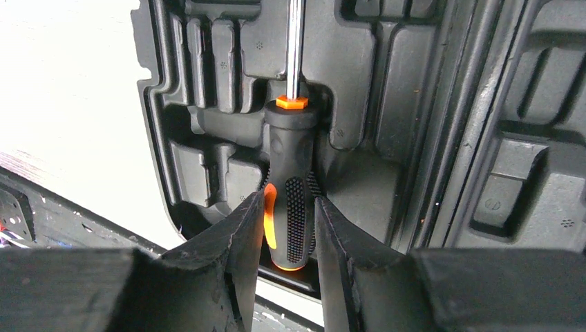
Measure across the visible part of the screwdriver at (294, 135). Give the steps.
Physical size ≈ 2.0 cm
Endpoints: (269, 135), (313, 135)
Size in the image = 313 - 269 = 44 px
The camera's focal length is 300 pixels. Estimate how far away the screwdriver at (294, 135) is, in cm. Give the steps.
Depth = focal length × physical size / size in the image = 300 × 2.0 / 44 = 13.6 cm
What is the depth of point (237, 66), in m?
0.14
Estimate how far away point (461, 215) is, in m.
0.12
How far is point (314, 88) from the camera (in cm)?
13.2
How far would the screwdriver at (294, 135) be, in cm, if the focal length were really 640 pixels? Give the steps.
Depth = focal length × physical size / size in the image = 640 × 2.0 / 44 = 29.1 cm
